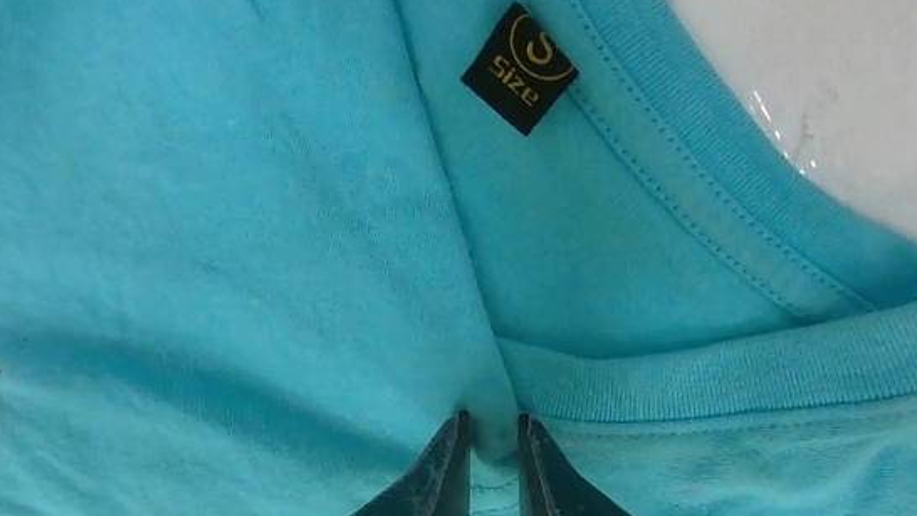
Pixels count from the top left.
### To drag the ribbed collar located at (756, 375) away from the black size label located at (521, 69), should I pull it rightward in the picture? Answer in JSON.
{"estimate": "yes"}

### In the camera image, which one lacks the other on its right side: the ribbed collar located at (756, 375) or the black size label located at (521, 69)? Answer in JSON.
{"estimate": "the ribbed collar"}

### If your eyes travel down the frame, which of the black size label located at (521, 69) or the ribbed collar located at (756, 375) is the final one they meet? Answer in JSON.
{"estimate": "the ribbed collar"}

